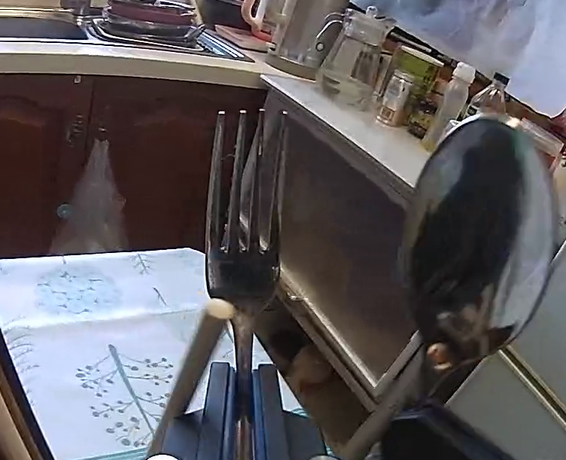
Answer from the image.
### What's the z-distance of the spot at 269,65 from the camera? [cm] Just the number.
114.3

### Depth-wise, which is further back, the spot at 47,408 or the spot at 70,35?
spot at 70,35

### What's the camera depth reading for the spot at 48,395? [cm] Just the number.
32.3

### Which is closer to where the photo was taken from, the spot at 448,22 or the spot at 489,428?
spot at 489,428

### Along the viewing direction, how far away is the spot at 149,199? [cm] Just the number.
105.2

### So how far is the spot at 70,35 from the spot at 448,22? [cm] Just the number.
94.0

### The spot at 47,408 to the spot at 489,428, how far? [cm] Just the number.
65.0

